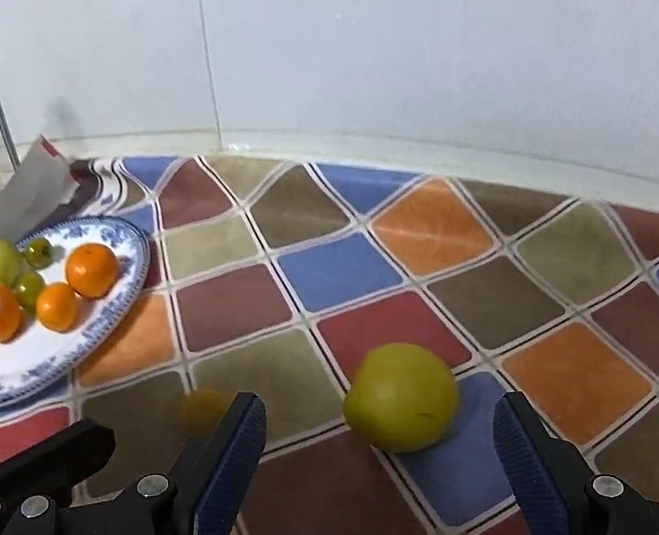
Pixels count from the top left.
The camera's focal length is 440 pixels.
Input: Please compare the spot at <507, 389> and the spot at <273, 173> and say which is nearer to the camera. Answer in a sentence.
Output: The spot at <507, 389> is closest.
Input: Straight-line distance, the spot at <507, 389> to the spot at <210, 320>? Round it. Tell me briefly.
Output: Roughly 18 centimetres in a straight line.
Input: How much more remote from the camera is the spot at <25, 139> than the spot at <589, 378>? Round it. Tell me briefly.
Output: Looks like 29 centimetres.
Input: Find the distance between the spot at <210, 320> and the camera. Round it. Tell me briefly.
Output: 27 centimetres, roughly.
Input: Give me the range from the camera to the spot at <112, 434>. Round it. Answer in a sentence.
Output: That's 11 centimetres.
